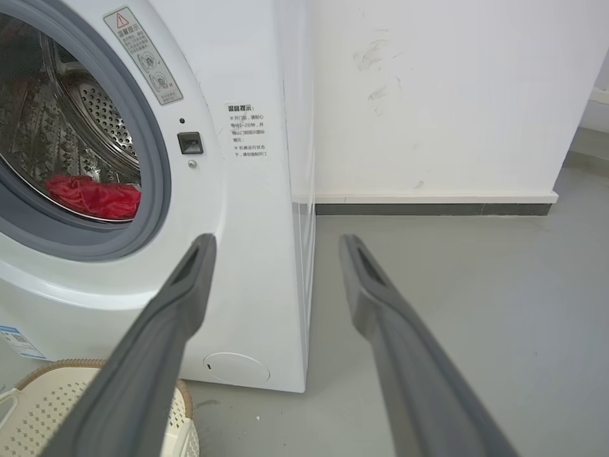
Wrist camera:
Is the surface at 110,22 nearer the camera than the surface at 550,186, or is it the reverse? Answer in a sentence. Between the surface at 110,22 and the surface at 550,186, the lens is nearest to the surface at 110,22.
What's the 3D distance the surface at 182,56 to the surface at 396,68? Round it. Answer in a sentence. The segment joining the surface at 182,56 and the surface at 396,68 has a length of 65 cm.
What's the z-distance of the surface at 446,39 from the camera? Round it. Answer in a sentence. The camera is separated from the surface at 446,39 by 72 cm.
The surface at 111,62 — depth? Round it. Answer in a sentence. By my estimate, the surface at 111,62 is 26 cm from the camera.
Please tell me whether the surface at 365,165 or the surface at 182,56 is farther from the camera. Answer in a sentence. Of the surface at 365,165 and the surface at 182,56, the one with the larger depth is the surface at 365,165.
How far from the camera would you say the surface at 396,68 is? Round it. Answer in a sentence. In this image, the depth of the surface at 396,68 is roughly 76 cm.
